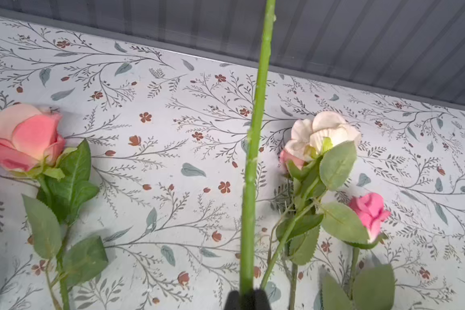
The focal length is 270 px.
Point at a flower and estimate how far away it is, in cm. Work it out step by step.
Location: (19, 142)
Endpoints: (11, 170), (30, 105)
Apparent size = sqrt((30 - 11)^2 + (170 - 105)^2) = 68 px
True size: about 6.1 cm
Distance = focal length * true size / apparent size = 270 * 6.1 / 68 = 24.2 cm
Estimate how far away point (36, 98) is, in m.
0.34
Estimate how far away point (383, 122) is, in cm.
51.0
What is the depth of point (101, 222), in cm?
28.3
